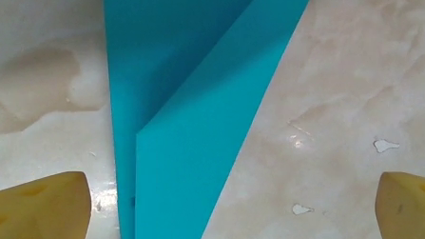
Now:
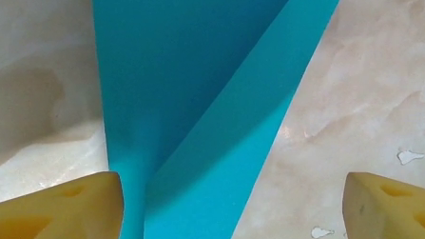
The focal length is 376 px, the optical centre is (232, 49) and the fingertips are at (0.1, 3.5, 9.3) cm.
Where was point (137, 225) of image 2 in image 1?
[131, 180]
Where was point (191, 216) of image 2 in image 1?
[179, 174]
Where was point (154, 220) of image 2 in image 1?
[144, 172]
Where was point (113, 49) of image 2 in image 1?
[119, 32]
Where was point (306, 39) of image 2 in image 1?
[278, 28]
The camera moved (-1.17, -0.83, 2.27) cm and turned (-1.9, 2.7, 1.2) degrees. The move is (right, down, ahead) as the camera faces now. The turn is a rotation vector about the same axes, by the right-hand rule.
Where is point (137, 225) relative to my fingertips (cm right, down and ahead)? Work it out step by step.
Match in image 1: (131, 180)
Lens distortion: small
With the camera's turn undone = (131, 180) rotated by (1.9, -2.7, -1.2) degrees = (116, 170)
Shift in y = 170 − 225 = -55 px
Pixels from centre = 170 − 49 = 121 px
Depth = (focal length × move down − pixels from centre × move ahead) / shift = (376 × (-0.83) − 121 × 2.27) / (-55) = (-312.08 − 274.67) / (-55) = -586.75 / (-55) = 10.7 cm
Right of the camera = (x − centre x) × depth / focal length = (137 − 232) × 10.7 / 376 = -2.7 cm
Down from the camera = (y − centre y) × depth / focal length = (225 − 49) × 10.7 / 376 = 5.0 cm
Offset = (right, down, depth) − fingertips = (-2.7, 5.0, 10.7) − (0.1, 3.5, 9.3) = (-2.8, 1.5, 1.4) cm
Is that point where the fingertips would close? no
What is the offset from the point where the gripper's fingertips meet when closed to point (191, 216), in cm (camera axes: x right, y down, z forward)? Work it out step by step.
Match in image 1: (179, 174)
Lens distortion: small
With the camera's turn undone = (179, 174) rotated by (1.9, -2.7, -1.2) degrees = (164, 162)
Shift in y = 162 − 216 = -54 px
Pixels from centre = 162 − 49 = 113 px
Depth = (focal length × move down − pixels from centre × move ahead) / shift = (376 × (-0.83) − 113 × 2.27) / (-54) = (-312.08 − 256.51) / (-54) = -568.59 / (-54) = 10.5 cm
Right of the camera = (x − centre x) × depth / focal length = (191 − 232) × 10.5 / 376 = -1.1 cm
Down from the camera = (y − centre y) × depth / focal length = (216 − 49) × 10.5 / 376 = 4.7 cm
Offset = (right, down, depth) − fingertips = (-1.1, 4.7, 10.5) − (0.1, 3.5, 9.3) = (-1.2, 1.2, 1.2) cm
Is that point where the fingertips would close? maybe
